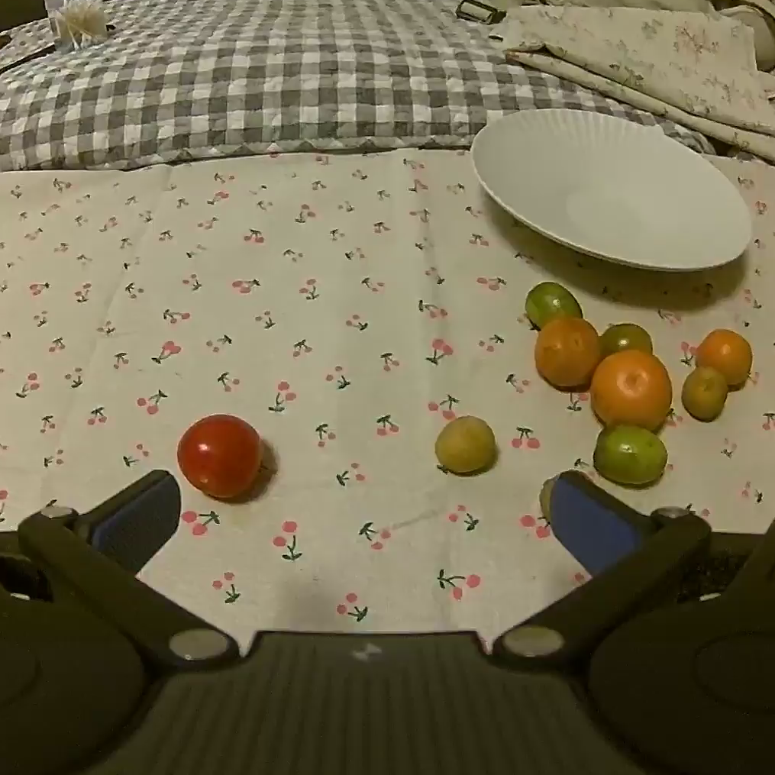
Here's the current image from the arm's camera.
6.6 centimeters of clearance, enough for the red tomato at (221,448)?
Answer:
Yes.
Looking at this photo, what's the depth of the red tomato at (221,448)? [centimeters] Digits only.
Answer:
23.8
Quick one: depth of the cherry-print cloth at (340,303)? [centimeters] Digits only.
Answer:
33.1
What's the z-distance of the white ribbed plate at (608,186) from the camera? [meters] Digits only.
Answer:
0.416
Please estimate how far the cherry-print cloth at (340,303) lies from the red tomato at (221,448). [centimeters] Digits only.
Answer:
12.5
